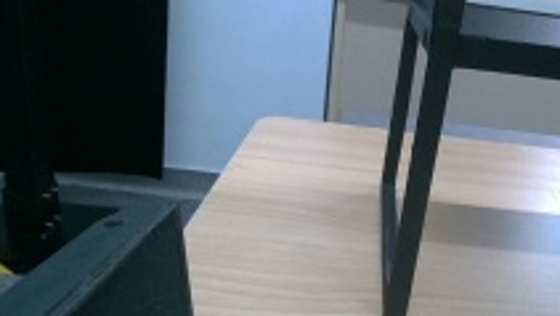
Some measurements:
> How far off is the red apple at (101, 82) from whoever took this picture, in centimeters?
This photo doesn't show any red apple.
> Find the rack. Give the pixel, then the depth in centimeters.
(412, 173), 27.1 centimeters
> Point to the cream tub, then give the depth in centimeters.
This image doesn't seem to have a cream tub in it.
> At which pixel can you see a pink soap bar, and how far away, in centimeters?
I don't see any pink soap bar in this image.
